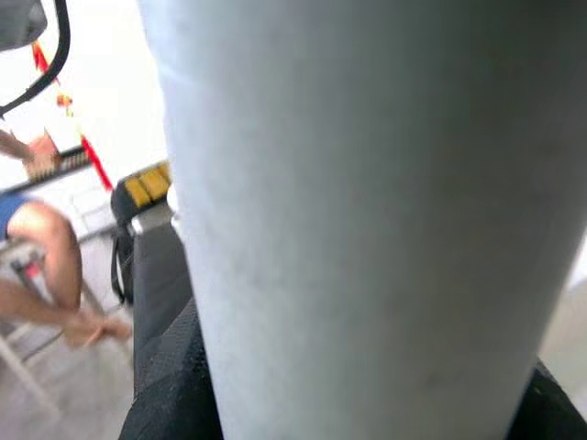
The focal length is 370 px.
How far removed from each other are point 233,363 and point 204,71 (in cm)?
4.5

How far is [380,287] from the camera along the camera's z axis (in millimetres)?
49

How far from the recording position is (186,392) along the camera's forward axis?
62 mm

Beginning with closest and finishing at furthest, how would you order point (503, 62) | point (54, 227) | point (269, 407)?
point (503, 62) → point (269, 407) → point (54, 227)

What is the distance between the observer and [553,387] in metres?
0.07

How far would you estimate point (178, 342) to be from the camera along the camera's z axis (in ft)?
0.22

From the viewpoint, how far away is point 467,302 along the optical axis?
0.05 m

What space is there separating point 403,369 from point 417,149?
3.2cm

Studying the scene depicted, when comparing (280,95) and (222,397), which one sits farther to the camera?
(222,397)

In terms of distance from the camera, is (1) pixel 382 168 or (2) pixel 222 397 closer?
(1) pixel 382 168

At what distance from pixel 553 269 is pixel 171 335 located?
0.216ft

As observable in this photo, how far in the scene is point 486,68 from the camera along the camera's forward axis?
4.0 cm

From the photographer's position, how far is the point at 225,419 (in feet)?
0.21

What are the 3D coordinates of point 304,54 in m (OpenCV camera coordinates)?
(0.001, -0.019, 0.042)

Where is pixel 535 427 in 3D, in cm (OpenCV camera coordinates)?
(4.0, 3.5, 6.2)

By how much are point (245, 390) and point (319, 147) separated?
0.140 ft

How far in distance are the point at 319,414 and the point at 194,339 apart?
0.085ft

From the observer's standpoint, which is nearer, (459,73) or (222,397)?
(459,73)

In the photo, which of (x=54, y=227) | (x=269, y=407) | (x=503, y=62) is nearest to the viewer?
(x=503, y=62)

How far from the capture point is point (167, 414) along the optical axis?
0.192ft

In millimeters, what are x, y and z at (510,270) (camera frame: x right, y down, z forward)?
(30, 7, 50)

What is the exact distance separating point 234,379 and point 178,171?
0.116ft

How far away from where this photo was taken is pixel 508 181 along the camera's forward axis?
4.5cm
